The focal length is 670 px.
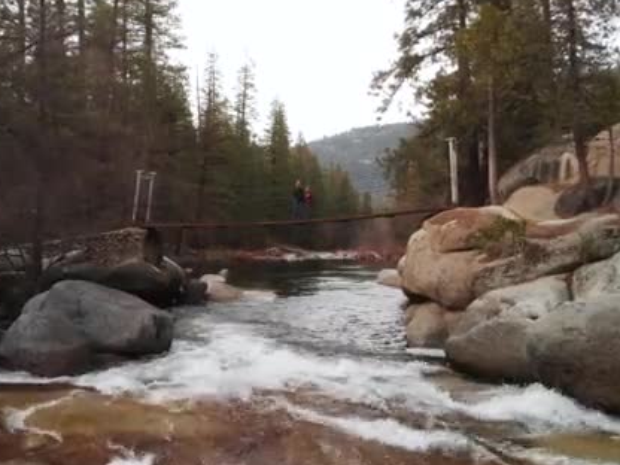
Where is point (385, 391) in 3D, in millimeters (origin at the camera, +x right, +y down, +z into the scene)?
(769, 1622, 6788)

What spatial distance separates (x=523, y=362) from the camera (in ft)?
22.6

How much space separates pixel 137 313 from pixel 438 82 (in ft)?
35.5

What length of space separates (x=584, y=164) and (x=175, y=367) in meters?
8.54

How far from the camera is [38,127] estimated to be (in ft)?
43.0

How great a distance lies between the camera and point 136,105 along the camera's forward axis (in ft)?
89.6

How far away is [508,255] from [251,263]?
23.5 meters

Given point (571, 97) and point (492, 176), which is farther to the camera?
point (492, 176)

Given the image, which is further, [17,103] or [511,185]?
[511,185]

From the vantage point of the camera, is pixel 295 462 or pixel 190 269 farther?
pixel 190 269

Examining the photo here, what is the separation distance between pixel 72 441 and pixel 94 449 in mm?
281

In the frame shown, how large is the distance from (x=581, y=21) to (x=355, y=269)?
1647 centimetres

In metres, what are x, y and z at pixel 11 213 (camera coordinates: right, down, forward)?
(-5.81, -0.36, 12.94)

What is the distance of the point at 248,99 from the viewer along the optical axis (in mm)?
46521

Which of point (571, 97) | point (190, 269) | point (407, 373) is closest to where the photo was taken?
point (407, 373)

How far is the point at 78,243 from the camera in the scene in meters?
13.9

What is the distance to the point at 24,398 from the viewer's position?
6577 millimetres

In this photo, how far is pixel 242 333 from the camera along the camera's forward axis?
1073 centimetres

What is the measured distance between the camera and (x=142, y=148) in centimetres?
2658

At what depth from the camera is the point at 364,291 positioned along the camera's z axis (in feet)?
57.1

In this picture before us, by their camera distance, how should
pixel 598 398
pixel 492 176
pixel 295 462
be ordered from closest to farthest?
pixel 295 462 < pixel 598 398 < pixel 492 176

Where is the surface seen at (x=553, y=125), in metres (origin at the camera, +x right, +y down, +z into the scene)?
(4.70, -2.06, 12.84)

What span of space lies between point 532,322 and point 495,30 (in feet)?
27.3
